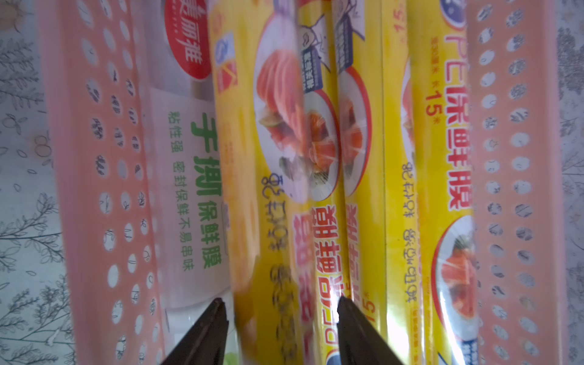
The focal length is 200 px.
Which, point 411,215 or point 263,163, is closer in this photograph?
point 263,163

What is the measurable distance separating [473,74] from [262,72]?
0.579 feet

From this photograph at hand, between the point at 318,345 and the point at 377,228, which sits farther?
the point at 377,228

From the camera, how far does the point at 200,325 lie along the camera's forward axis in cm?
6.8

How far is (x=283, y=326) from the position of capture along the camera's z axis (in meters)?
0.083

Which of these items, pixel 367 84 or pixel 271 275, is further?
pixel 367 84

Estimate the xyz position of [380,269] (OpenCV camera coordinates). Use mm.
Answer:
(53, 43, 115)

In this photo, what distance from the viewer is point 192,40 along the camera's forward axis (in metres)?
0.111

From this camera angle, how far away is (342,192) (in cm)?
13.6

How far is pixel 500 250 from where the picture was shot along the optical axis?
5.92 inches

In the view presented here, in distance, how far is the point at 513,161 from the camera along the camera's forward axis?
14.4 centimetres

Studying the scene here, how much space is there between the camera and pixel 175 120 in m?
0.108

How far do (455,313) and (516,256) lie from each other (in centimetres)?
7.0

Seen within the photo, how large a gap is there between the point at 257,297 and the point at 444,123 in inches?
5.30

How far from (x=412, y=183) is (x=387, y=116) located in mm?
37

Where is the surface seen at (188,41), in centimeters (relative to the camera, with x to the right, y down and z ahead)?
(-5.2, -7.4, 11.0)

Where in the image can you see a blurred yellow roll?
[277,221]

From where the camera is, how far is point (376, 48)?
0.362 feet

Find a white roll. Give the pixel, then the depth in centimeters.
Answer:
(189,189), 11.0 centimeters
